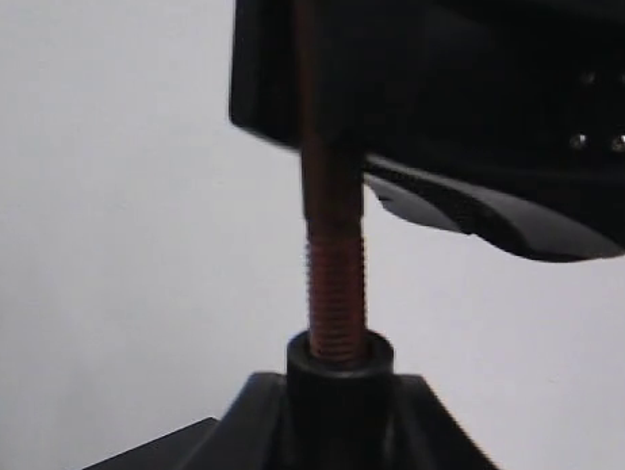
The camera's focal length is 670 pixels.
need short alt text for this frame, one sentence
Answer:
Close-up of a ridged rod meeting a round collar against a plain pale background.
Given 0.14 metres, is the vertical bolt at (329, 267) nearer the camera than that? Write 1 for yes and 0 for no.
Answer:
1
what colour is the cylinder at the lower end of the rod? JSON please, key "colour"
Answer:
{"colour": "black"}
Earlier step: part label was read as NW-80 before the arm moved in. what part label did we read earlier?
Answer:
NW-80
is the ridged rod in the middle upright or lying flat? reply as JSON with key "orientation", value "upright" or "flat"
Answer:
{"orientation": "upright"}
How far away does the upright sleeve at (337, 457) sit from the point where this was shot, in m? Reply in plain English.
Answer:
Around 0.104 metres.
